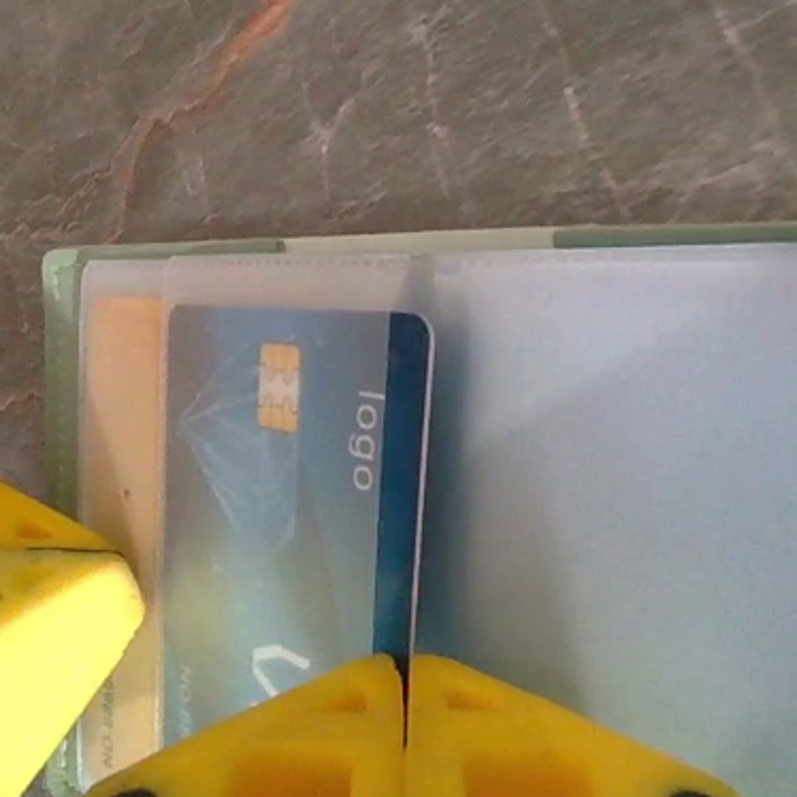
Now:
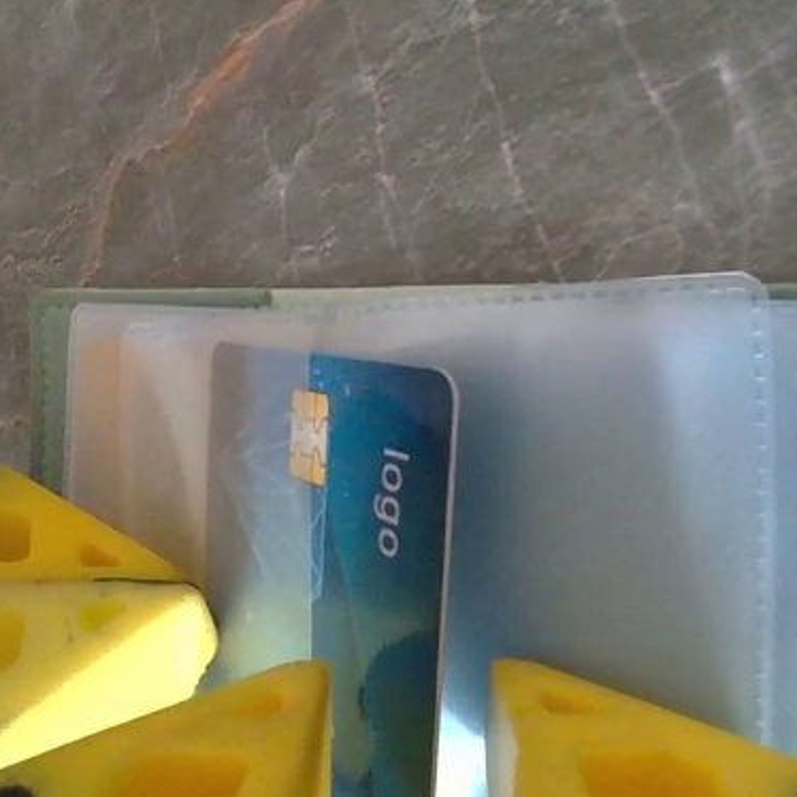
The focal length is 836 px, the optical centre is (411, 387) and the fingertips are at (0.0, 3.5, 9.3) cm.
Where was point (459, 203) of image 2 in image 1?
[518, 151]
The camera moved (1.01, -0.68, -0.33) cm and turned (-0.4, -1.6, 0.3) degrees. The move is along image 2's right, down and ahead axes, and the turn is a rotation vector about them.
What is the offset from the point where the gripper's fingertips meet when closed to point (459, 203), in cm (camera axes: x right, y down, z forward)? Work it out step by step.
Same point in image 1: (518, 151)
Lens distortion: small
With the camera's turn undone = (518, 151) rotated by (0.4, 1.6, -0.3) degrees = (541, 143)
Parallax in x = 541 - 459 = 82 px
Pixels from centre = 541 - 411 = 130 px
Depth = (focal length * move right - pixels from centre * move ahead) / parallax = (836 * 1.01 - 130 * (-0.33)) / 82 = (844.36 - (-42.9)) / 82 = 887.26 / 82 = 10.8 cm
Right of the camera = (x - centre x) * depth / focal length = (459 - 411) * 10.8 / 836 = 0.6 cm
Down from the camera = (y - centre y) * depth / focal length = (203 - 387) * 10.8 / 836 = -2.4 cm
From the fingertips = (right, down, depth) - fingertips = (0.6, -2.4, 10.8) - (0.0, 3.5, 9.3) = (0.6, -5.9, 1.5) cm
Between the fingers? no
